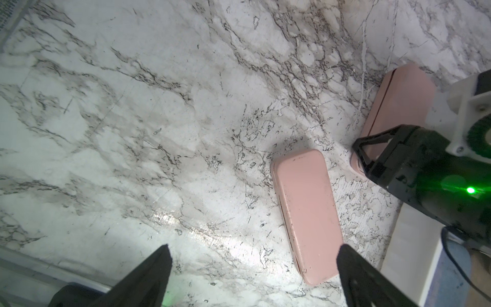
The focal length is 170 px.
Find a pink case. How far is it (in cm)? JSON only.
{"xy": [299, 171], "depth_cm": 21.3}
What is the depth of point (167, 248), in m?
0.092
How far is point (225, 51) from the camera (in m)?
0.222
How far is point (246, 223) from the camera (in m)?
0.233
